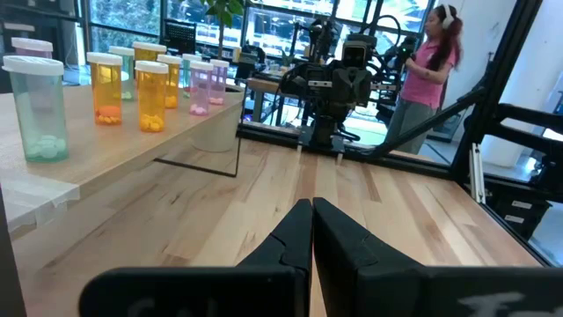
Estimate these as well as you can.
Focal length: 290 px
From this vantage point, how far off is the spot at pixel (91,263)? Give it in mm. No need to be exact. Format: JSON Answer: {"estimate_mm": 298}
From where this photo was taken, how far away is the spot at pixel (124,200)? Give it in mm. No need to be exact. Format: JSON Answer: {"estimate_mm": 413}
what is distance of the spot at pixel (490,205) to the camera
Give it in mm. No need to be exact. Format: JSON Answer: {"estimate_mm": 740}
What's the z-distance of the spot at pixel (494,251) from the camera? Give it in mm. No need to be exact. Format: JSON Answer: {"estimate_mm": 455}
How far does the spot at pixel (68,118) lie from the point of view of this shot? Give it in mm. No need to be exact. Format: JSON Answer: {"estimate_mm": 267}
Which has more distance from the camera: the spot at pixel (541,168) or the spot at pixel (62,229)? Format: JSON Answer: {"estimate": "spot at pixel (541,168)"}
How long would a straight line from the spot at pixel (541,168) to the spot at pixel (68,118) be? Give it in mm. No need to be exact. Format: JSON Answer: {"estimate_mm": 1000}
